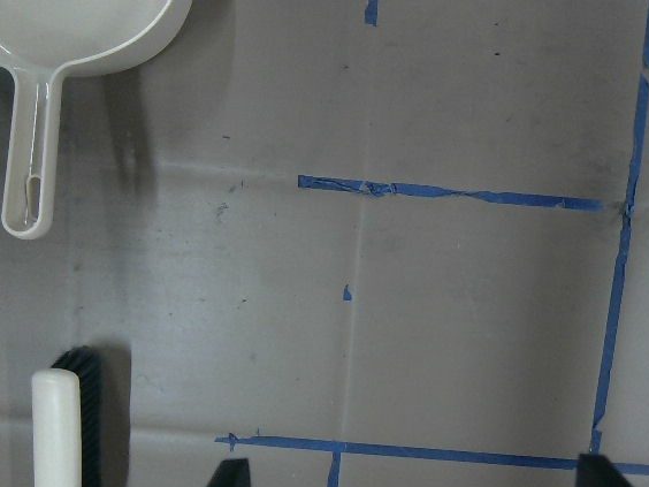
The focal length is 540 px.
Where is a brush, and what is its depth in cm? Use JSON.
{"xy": [67, 388], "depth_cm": 43.5}
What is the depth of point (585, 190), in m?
0.465
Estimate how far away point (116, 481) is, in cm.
50.2
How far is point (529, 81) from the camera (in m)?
0.451
